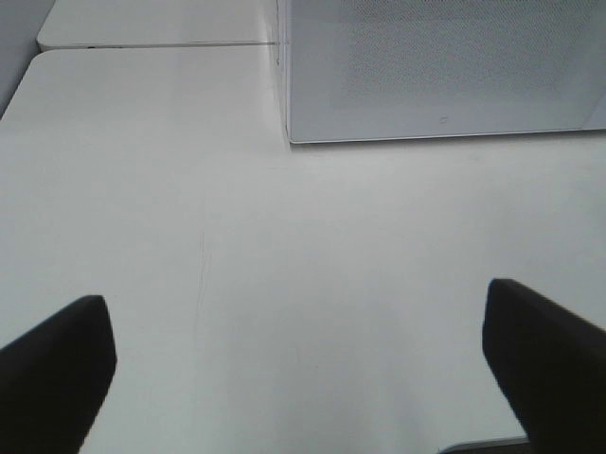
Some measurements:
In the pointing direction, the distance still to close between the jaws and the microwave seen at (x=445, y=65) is 40.1 centimetres.
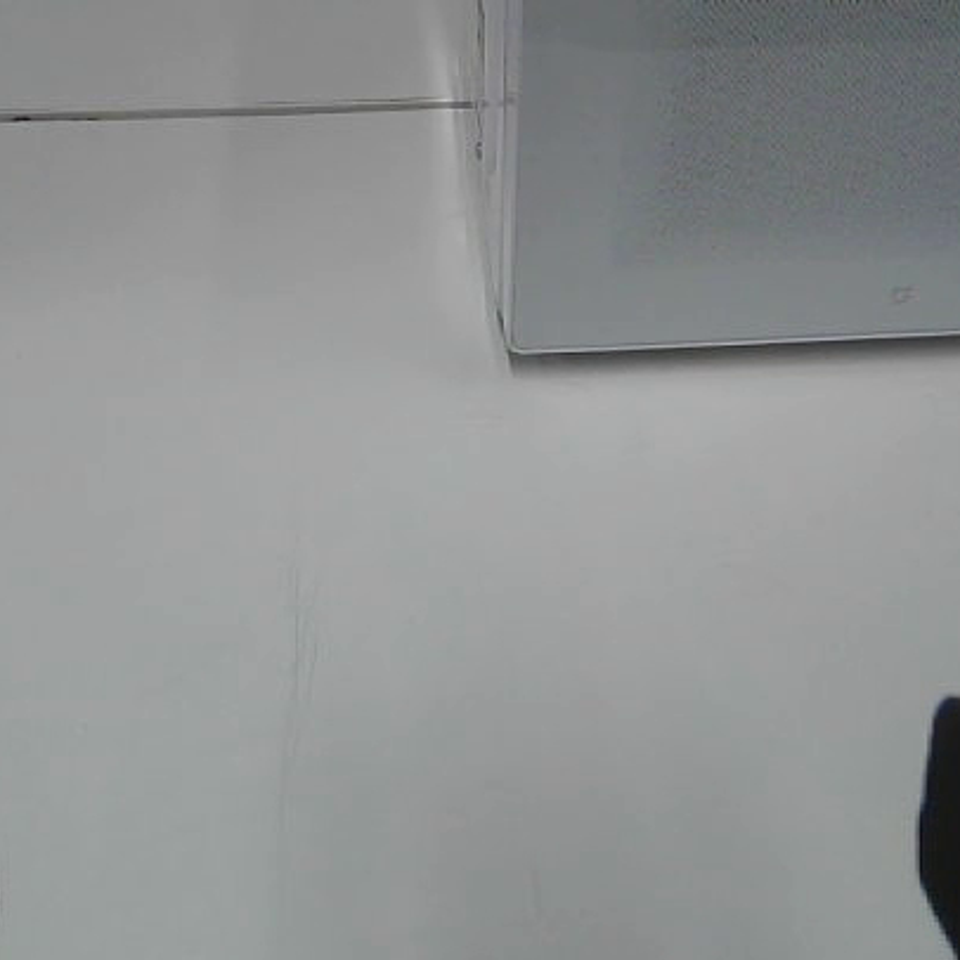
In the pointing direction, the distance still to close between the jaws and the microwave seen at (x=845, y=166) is 41.1 centimetres.
